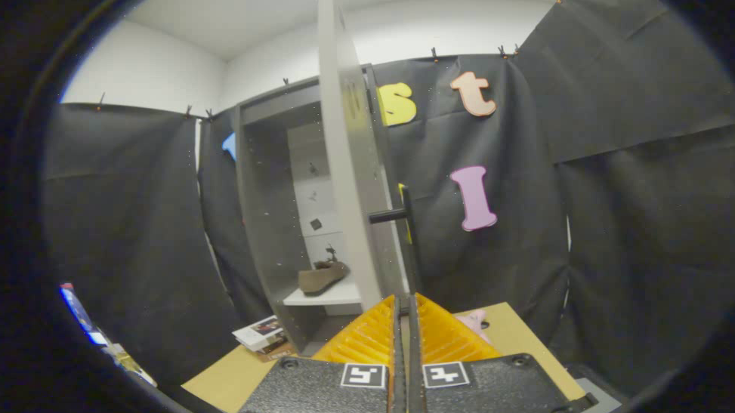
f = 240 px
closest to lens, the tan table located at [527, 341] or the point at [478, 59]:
tan table located at [527, 341]
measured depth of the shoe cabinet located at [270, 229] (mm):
672
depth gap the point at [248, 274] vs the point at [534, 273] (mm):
273
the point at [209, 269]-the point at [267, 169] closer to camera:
point at [267, 169]
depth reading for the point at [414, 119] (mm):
945
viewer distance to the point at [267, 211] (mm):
672
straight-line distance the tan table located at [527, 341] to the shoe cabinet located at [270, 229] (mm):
891
